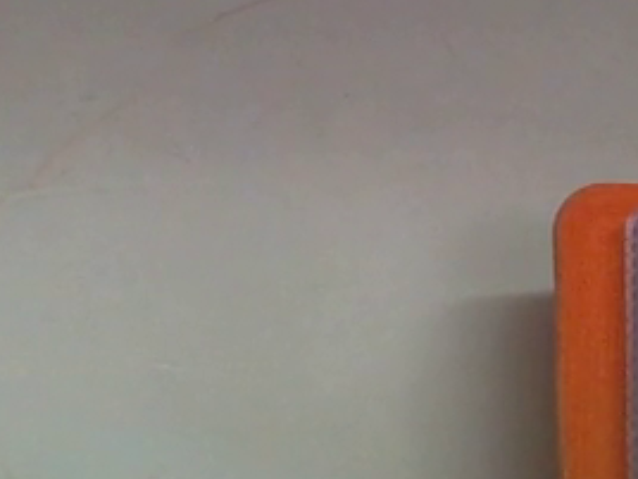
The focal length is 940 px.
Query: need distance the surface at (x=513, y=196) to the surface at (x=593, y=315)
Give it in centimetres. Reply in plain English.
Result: The distance separating the surface at (x=513, y=196) and the surface at (x=593, y=315) is roughly 3.6 cm.
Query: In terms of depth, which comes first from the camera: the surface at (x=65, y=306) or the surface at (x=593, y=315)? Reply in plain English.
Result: Out of the surface at (x=65, y=306) and the surface at (x=593, y=315), closest to the camera is the surface at (x=593, y=315).
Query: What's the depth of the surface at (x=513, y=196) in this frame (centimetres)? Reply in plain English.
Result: The z-distance from the camera to the surface at (x=513, y=196) is 15.8 cm.
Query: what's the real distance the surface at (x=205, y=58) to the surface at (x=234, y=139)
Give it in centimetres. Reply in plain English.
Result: The distance separating the surface at (x=205, y=58) and the surface at (x=234, y=139) is roughly 1.4 cm.
